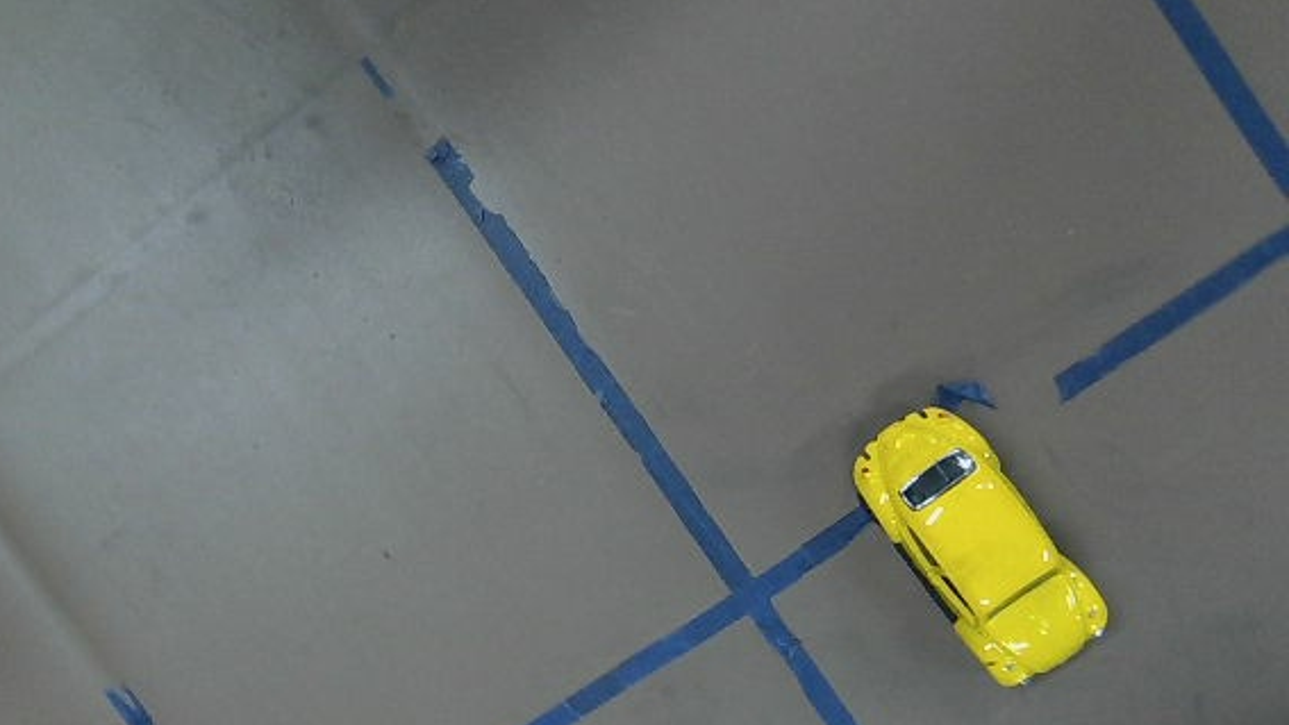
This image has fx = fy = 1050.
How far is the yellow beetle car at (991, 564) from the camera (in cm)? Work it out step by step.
Actual size ≈ 10.5 cm
Opposite edges: (889, 426), (1064, 661)
Size in the image = sqrt((1064 - 889)^2 + (661 - 426)^2) = 293 px
Depth = focal length * actual size / size in the image = 1050 * 10.5 / 293 = 37.6 cm
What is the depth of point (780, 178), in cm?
38.5
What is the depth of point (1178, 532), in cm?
38.9
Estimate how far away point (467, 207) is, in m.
0.40
